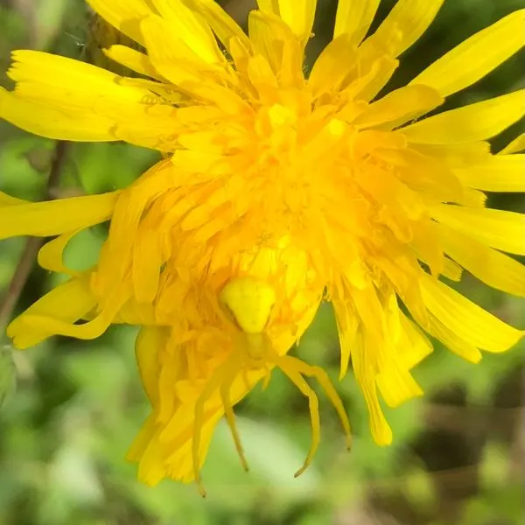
the yellow crab spider @ (x=258, y=357) observed depth - 0.076 meters
the yellow crab spider @ (x=258, y=357) → the point at (x=276, y=69) length - 0.019 meters
the point at (x=143, y=299) depth (from camera) - 0.077 meters
direct distance the point at (x=167, y=210)–the point at (x=395, y=387) - 0.023 meters
